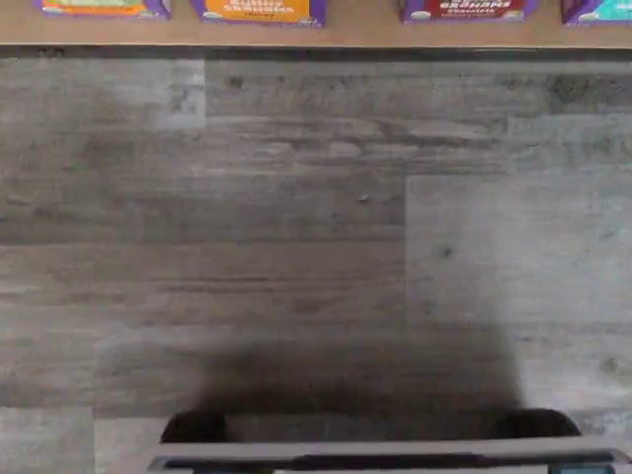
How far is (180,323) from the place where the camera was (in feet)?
2.437

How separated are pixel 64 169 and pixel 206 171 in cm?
17.4

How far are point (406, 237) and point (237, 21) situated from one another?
0.320 meters

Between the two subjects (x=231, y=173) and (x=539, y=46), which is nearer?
(x=539, y=46)

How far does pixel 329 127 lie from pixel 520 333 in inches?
13.84

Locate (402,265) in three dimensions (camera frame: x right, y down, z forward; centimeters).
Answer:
(9.8, 2.2, 74.6)

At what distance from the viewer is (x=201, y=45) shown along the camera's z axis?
67.6cm

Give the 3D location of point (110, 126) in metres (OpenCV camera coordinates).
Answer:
(-0.264, -0.149, 0.739)

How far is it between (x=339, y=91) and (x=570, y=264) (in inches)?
14.19

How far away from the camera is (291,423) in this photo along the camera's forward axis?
747mm

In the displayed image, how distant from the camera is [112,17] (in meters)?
0.661

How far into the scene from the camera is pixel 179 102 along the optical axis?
0.740 m

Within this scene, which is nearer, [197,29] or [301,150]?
[197,29]

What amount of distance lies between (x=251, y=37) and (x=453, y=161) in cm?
28.5

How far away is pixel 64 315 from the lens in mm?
740

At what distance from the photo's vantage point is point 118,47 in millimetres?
733

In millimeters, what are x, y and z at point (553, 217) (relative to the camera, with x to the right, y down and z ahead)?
(286, -37, 748)

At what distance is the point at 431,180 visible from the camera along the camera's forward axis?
29.32 inches

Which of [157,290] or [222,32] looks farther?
[157,290]

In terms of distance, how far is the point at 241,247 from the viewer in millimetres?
743

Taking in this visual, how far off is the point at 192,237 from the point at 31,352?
243 mm
